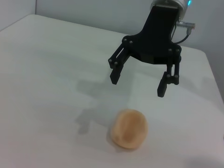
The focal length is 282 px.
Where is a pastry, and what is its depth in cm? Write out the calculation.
Location: (129, 128)
Edge pixels: (118, 145), (140, 112)
Size in the image = sqrt((140 - 118)**2 + (145 - 112)**2) = 40 px
Physical size ~ 6.6 cm
Distance from the camera = focal length * physical size / size in the image = 282 * 6.6 / 40 = 46.5 cm
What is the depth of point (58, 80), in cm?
59.4
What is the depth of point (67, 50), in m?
0.732
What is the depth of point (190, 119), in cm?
54.3
